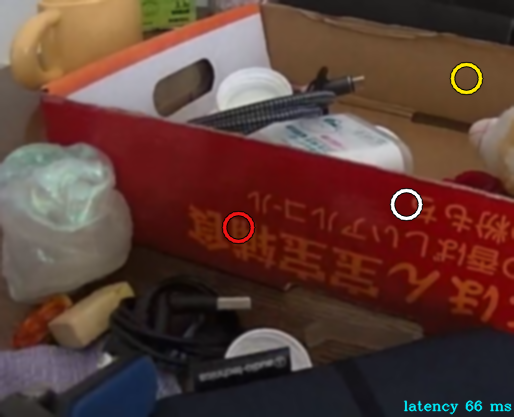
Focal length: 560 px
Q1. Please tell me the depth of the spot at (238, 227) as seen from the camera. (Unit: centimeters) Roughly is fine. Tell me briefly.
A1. Estimated at 23 cm.

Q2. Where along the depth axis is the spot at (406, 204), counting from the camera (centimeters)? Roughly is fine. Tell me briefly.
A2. It's about 19 cm away.

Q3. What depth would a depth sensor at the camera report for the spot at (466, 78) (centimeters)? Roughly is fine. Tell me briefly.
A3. I'd estimate 37 cm.

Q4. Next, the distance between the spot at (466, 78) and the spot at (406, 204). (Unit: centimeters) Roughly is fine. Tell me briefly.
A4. Roughly 23 cm in a straight line.

